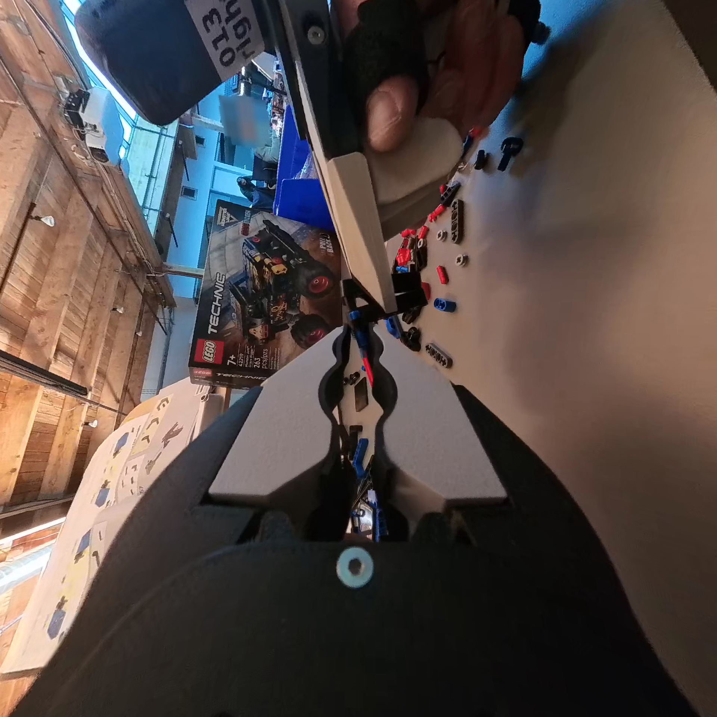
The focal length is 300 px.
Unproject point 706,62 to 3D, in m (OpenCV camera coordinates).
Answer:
(0.101, -0.086, 0.088)

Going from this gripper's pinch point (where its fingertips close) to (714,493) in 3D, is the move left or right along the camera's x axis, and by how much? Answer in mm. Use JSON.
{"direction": "right", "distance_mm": 99}

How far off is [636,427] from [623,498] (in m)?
0.025

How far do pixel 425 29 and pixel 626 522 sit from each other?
210mm

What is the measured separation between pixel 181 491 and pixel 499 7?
0.726ft

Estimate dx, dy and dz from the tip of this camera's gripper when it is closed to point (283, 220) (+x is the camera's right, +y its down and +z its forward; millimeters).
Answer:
(-116, -199, 316)

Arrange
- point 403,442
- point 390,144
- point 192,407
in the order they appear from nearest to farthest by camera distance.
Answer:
point 403,442
point 390,144
point 192,407

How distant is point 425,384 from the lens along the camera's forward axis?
0.314ft

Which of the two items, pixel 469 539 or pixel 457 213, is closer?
pixel 469 539

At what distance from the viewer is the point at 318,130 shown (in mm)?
111

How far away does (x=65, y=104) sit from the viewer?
10.728 feet

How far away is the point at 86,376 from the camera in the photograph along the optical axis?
15.865 feet

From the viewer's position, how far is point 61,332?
445.9cm

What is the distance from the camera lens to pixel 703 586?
0.277 feet

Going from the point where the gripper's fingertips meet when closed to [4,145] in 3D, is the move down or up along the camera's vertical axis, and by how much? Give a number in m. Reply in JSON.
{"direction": "up", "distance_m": 2.180}

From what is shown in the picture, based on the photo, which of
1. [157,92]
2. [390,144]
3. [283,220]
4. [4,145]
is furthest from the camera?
[4,145]

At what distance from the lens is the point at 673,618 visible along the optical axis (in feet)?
0.294

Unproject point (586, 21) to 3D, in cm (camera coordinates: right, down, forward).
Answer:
(10.0, -14.8, 13.2)

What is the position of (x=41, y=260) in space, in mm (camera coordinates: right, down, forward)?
(-4066, -1261, 3855)

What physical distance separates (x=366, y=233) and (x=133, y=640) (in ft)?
0.416

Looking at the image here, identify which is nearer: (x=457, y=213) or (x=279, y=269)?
(x=457, y=213)

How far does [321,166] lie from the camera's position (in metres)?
0.129

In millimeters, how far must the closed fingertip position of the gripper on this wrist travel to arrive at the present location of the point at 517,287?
84

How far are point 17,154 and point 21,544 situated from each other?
419.7 cm

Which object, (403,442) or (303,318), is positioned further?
(303,318)

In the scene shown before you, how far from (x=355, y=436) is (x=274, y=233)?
32.1cm

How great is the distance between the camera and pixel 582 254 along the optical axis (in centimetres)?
12.5
